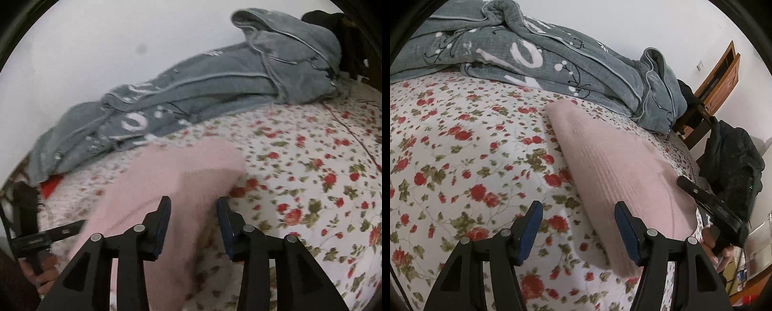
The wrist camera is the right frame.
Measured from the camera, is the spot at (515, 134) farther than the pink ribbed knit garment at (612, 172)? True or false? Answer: true
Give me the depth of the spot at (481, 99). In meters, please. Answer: ~0.217 meters
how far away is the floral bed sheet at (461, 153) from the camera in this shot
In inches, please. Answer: ~5.4 inches
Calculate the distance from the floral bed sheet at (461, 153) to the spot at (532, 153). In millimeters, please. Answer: ~100 millimeters
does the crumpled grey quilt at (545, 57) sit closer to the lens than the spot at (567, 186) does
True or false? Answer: false
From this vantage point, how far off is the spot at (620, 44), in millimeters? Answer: ~569 millimeters
